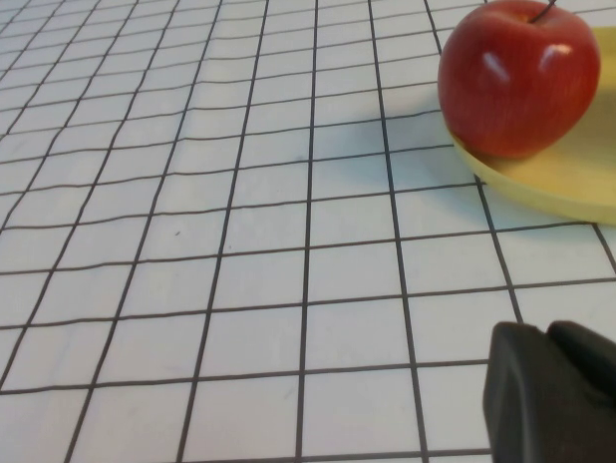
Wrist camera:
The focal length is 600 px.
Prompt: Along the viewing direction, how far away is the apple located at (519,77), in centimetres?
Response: I'd estimate 29.3 centimetres.

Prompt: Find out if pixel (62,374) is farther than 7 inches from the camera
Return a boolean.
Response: true

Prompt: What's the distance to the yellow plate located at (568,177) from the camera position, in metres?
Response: It's about 0.325 metres away.

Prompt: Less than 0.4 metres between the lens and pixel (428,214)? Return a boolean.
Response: true

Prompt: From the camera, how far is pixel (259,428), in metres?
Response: The depth is 0.246 metres.

